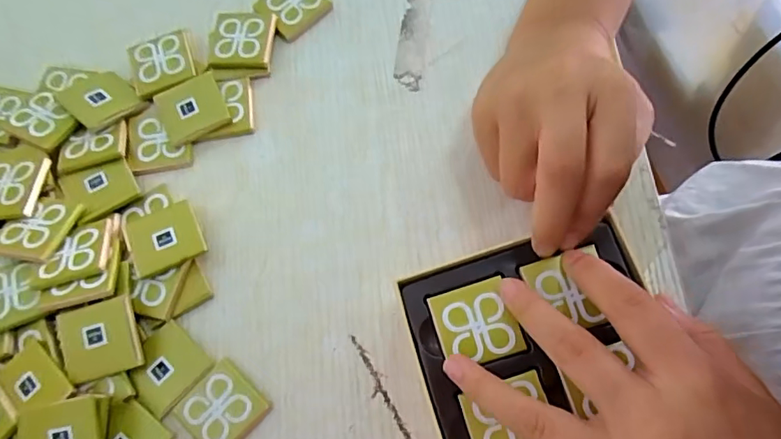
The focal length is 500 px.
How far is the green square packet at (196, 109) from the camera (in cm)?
29.2
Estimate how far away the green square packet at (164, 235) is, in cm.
26.8
